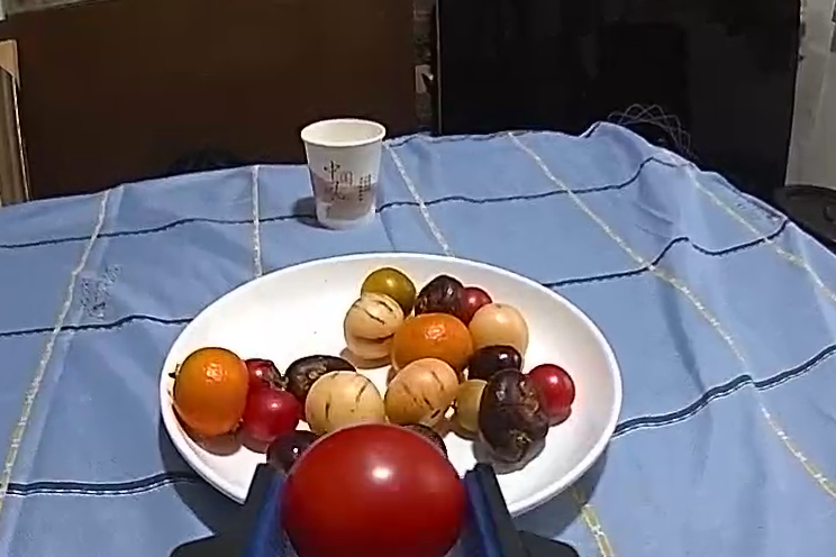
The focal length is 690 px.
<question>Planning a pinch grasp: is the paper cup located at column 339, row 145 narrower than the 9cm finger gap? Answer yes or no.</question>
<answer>yes</answer>
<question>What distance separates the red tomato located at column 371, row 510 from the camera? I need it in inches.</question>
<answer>4.1in</answer>
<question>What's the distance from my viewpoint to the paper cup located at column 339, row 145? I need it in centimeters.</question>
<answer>56.0cm</answer>
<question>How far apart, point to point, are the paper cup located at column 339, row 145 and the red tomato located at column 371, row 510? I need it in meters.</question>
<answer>0.487m</answer>
